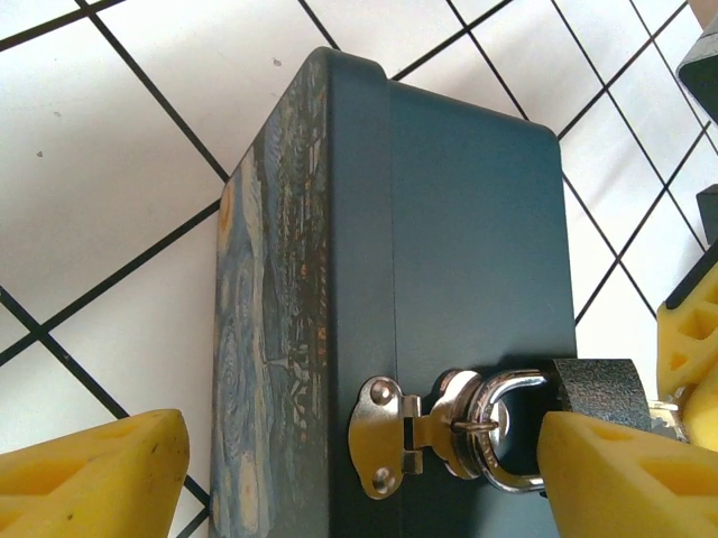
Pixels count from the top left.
- Is the spot at pixel (669, 201) at less than 0.5 m from the camera?
= yes
- For the single hasp seen at (387, 437) and the spot at pixel (517, 339), whose distance to the camera is larger?
= spot at pixel (517, 339)
- Where along the depth axis is the spot at pixel (531, 179), counting from the camera? Give it in metres.
= 0.119
- From the camera, how far is the spot at pixel (226, 186)? Give it in metres.
= 0.194
